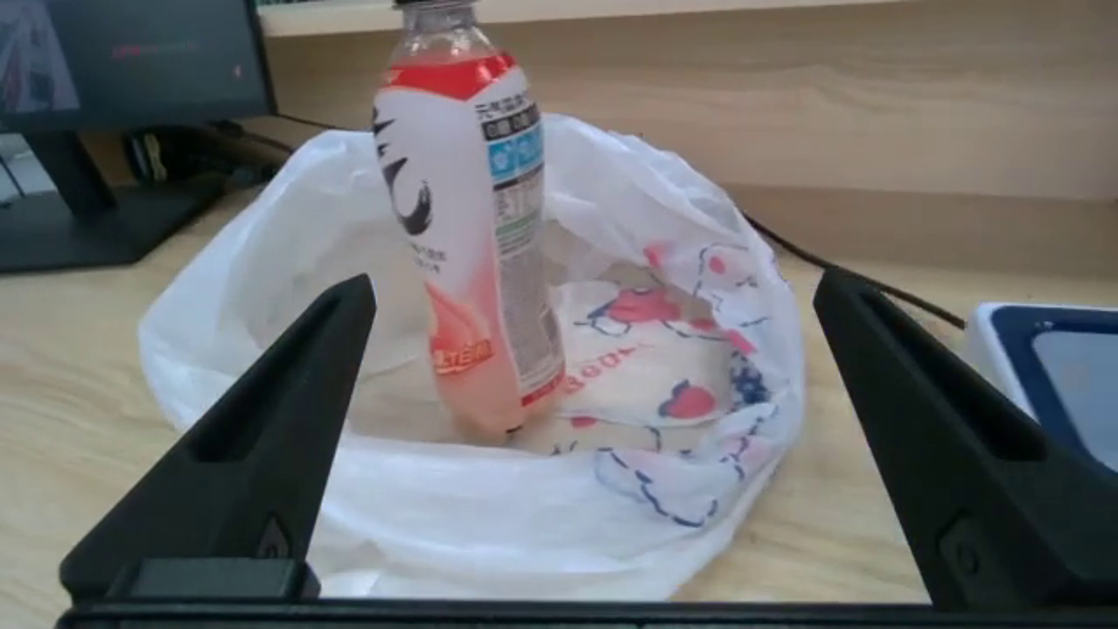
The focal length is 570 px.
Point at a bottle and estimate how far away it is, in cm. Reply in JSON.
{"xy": [456, 114], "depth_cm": 19.6}
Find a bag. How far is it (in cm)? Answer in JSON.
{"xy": [591, 512], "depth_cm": 21.5}
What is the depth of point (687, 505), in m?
0.22
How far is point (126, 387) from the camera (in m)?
0.35
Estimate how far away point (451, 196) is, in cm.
20.9
